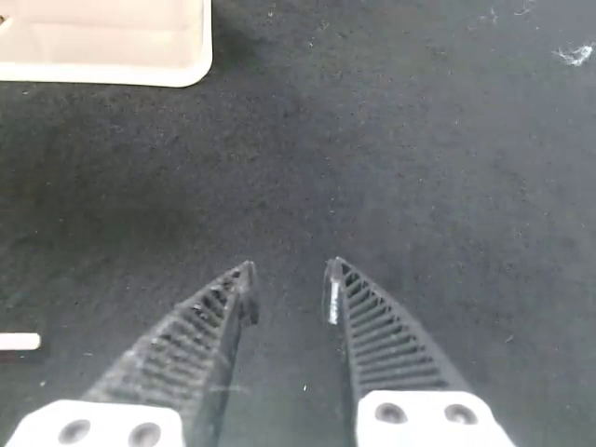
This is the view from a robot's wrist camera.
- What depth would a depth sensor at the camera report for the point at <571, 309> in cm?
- I'd estimate 20.6 cm.
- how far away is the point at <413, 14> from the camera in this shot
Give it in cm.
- Estimated at 24.0 cm.
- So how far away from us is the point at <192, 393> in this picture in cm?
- About 8.3 cm.
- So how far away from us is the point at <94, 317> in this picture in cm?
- Roughly 17.3 cm.
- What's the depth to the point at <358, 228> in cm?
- The camera is 20.1 cm from the point at <358, 228>.
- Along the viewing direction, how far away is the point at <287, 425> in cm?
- About 17.3 cm from the camera.
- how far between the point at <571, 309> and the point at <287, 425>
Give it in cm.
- Around 14.7 cm.
